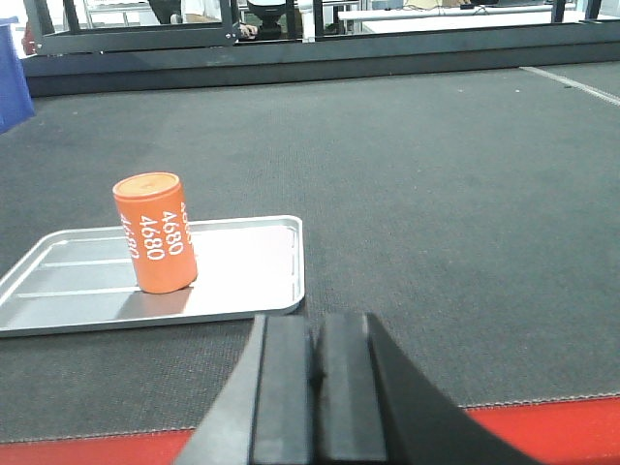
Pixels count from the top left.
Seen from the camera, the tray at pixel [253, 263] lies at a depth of 40 cm.
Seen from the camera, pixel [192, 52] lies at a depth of 102 cm.
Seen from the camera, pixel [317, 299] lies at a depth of 35 cm.
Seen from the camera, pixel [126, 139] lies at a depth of 73 cm.
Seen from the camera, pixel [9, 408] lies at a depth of 27 cm.
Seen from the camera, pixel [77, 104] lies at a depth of 94 cm.
